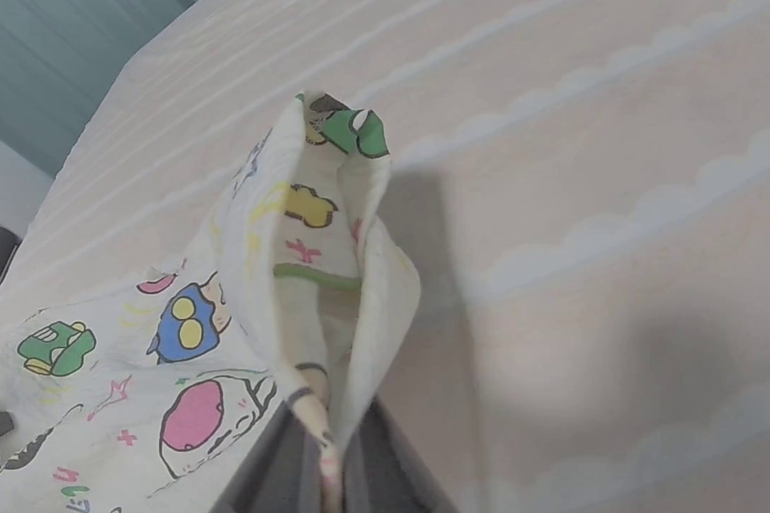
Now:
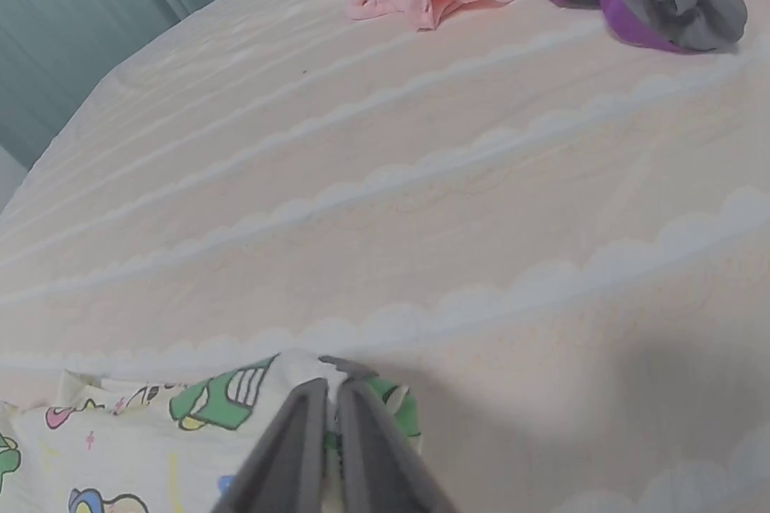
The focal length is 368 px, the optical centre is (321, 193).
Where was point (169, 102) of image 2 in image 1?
[237, 43]
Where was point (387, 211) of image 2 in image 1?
[534, 29]
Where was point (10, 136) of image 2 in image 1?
[30, 147]
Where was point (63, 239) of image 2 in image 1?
[155, 170]
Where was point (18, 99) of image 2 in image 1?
[35, 105]
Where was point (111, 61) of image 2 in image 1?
[126, 54]
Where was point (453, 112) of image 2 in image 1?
out of view
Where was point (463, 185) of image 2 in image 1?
[585, 5]
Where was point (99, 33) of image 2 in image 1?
[112, 27]
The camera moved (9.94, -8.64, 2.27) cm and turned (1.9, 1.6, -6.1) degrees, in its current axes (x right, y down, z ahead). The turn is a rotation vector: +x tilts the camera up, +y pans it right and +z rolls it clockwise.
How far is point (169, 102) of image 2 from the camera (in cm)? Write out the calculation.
Same point in image 1: (237, 43)
Lens distortion: too large to triangulate
Estimated depth ~ 48.7 cm
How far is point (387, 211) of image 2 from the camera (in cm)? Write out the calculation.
Same point in image 1: (534, 29)
Lens distortion: too large to triangulate
Estimated depth ~ 17.5 cm
